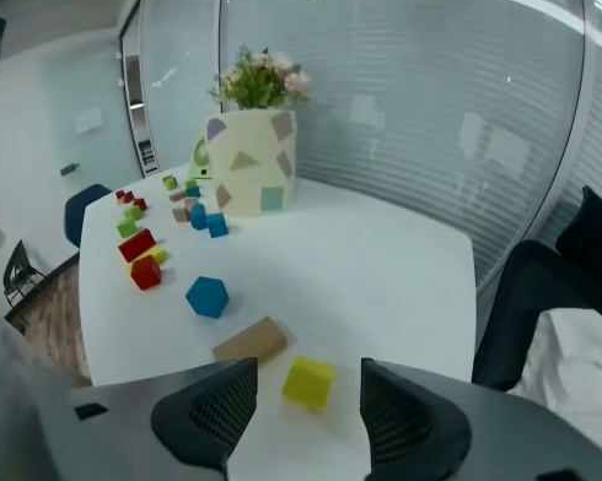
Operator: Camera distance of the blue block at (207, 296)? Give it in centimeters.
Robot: The depth of the blue block at (207, 296) is 16.8 cm.
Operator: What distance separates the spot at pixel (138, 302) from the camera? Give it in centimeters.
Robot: Seen from the camera, the spot at pixel (138, 302) lies at a depth of 18.6 cm.
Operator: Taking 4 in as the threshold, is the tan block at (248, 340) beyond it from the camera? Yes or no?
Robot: Yes.
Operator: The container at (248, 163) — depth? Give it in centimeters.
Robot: The container at (248, 163) appears at a camera distance of 30.6 cm.
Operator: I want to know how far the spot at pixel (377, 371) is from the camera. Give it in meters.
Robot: In this image, the depth of the spot at pixel (377, 371) is roughly 0.066 m.
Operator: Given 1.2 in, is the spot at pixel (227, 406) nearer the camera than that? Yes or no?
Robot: No.
